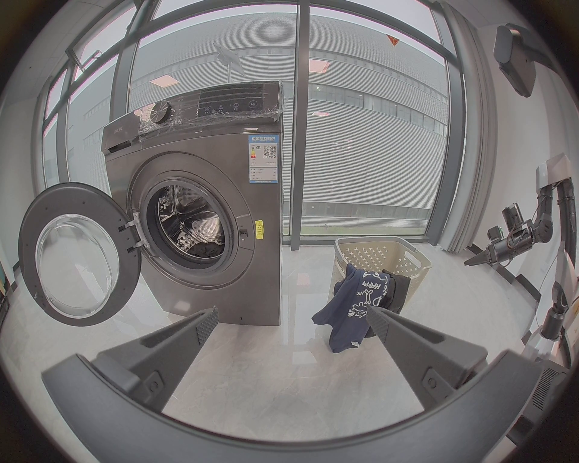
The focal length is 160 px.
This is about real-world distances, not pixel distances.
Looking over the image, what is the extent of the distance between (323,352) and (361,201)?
1.111 m

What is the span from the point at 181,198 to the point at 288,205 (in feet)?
2.294

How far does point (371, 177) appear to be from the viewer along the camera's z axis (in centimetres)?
112.7

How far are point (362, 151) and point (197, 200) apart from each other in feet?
3.733

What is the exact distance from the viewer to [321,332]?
1.973 feet

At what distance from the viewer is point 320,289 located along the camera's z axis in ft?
2.764

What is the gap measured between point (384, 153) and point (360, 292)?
45.01 inches

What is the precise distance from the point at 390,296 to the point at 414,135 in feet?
4.465

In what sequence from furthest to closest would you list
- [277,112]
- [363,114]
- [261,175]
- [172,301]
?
[363,114]
[172,301]
[261,175]
[277,112]

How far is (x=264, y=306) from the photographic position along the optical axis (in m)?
0.546

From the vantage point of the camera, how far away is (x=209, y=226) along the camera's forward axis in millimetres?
719

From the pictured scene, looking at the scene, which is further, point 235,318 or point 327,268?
point 327,268

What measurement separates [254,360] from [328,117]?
141.1 centimetres

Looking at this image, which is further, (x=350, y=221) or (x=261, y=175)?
(x=350, y=221)

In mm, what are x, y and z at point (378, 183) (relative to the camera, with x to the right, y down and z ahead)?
(724, -394, 1151)

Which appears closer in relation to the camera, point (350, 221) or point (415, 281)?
point (415, 281)

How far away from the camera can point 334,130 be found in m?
0.960

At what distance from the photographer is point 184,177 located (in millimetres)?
344

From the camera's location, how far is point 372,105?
2.846 feet

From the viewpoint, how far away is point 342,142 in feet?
3.280

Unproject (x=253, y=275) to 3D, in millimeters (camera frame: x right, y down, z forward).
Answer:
(-113, 139, 475)

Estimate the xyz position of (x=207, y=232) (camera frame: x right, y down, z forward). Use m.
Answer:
(-0.401, 0.007, 0.717)

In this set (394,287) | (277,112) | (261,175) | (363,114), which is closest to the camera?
(277,112)
